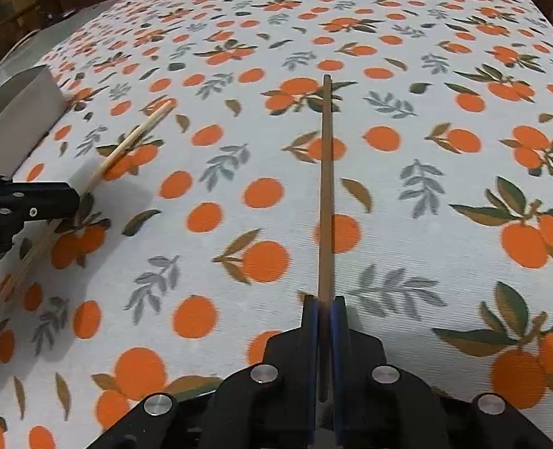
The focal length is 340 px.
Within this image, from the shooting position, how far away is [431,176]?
0.163 metres

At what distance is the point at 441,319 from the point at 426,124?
4.85 inches

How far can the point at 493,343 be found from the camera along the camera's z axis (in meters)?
0.109

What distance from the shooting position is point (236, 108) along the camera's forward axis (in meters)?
0.227

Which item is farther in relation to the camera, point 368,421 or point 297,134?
point 297,134

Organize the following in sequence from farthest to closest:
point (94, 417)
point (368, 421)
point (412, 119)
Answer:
point (412, 119)
point (94, 417)
point (368, 421)

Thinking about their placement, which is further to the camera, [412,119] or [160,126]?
[160,126]

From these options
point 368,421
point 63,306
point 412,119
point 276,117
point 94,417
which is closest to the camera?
point 368,421

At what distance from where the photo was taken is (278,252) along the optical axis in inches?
6.02

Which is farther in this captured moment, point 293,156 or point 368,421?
point 293,156

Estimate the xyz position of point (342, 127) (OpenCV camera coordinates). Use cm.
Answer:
(3.8, -5.8, 19.6)

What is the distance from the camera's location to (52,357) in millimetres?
139

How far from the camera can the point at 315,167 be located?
18.0cm

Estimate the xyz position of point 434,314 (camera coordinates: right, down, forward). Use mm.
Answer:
(62, 36, 122)

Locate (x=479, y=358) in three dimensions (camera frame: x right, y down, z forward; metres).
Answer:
(0.077, 0.053, 0.107)

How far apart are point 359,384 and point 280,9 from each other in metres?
0.400

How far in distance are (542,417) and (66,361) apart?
0.215 meters

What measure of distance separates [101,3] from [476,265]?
1984mm

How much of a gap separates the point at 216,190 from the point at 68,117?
8.97 inches

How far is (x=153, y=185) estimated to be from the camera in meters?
0.195

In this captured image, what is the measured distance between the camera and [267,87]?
0.237 meters

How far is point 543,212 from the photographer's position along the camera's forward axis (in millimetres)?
137

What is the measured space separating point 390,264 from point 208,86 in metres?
0.200
